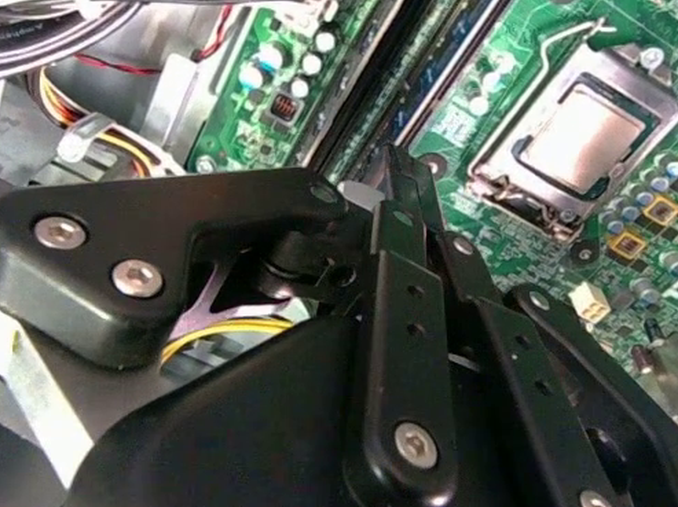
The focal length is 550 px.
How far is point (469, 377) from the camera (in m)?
0.093
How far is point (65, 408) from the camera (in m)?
0.067
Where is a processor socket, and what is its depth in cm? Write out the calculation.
Location: (565, 150)
Edge pixels: (510, 211), (640, 65)
Apparent size = √((640 − 510)² + (211 − 65)²) = 195 px
Actual size ≈ 6.7 cm
Depth = focal length × actual size / apparent size = 550 × 6.7 / 195 = 18.9 cm
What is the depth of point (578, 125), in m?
0.186
